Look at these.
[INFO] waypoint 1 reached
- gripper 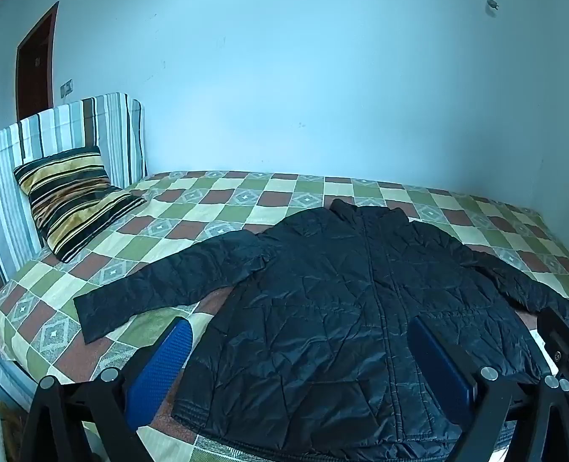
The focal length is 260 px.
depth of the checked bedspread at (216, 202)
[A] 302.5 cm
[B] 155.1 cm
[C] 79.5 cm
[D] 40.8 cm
C
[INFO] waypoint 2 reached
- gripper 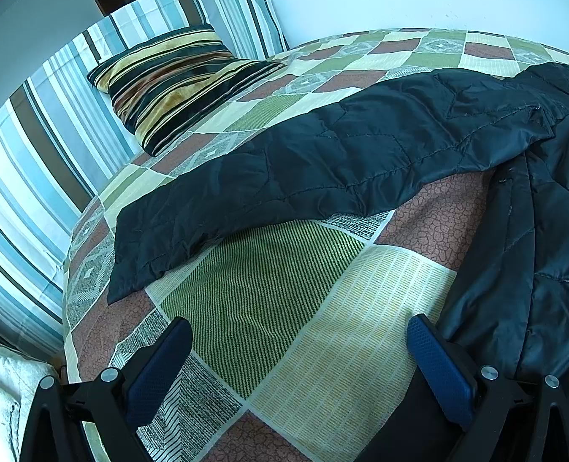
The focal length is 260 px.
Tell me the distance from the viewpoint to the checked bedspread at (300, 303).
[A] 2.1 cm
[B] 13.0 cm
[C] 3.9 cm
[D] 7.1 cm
B
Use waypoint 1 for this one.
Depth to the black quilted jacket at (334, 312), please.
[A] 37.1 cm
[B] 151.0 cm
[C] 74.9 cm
A
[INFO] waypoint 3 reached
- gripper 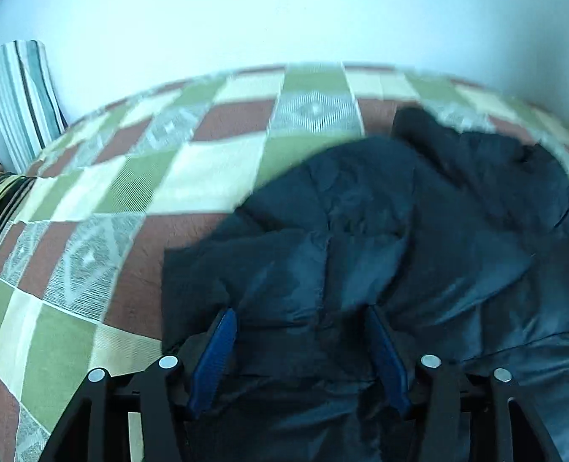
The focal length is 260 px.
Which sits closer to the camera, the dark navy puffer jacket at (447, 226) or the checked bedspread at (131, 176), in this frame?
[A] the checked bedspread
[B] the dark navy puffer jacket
B
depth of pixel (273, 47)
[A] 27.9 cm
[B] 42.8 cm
B
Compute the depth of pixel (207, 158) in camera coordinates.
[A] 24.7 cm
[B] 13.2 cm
A
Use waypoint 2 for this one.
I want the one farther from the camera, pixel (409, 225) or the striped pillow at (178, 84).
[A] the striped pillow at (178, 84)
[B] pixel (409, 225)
A
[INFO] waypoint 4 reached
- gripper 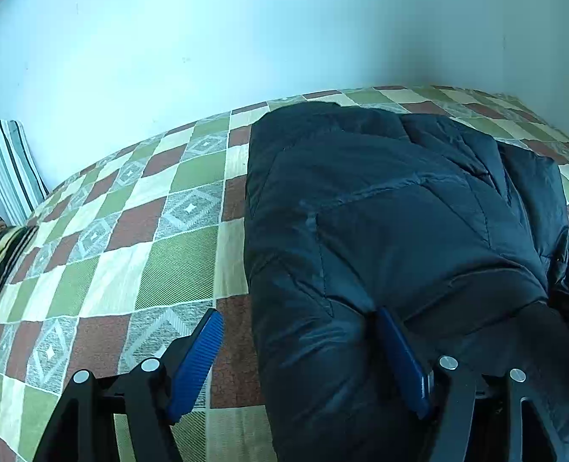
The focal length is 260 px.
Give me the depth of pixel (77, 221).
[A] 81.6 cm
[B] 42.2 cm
B
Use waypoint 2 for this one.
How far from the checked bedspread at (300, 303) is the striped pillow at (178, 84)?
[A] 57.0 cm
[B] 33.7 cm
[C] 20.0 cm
A
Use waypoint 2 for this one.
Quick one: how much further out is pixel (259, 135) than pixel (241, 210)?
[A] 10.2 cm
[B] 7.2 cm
B
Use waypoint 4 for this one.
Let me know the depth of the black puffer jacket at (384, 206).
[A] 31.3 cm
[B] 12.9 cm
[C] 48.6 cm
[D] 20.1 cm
B
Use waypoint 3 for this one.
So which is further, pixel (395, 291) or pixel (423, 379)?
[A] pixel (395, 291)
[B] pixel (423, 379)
A
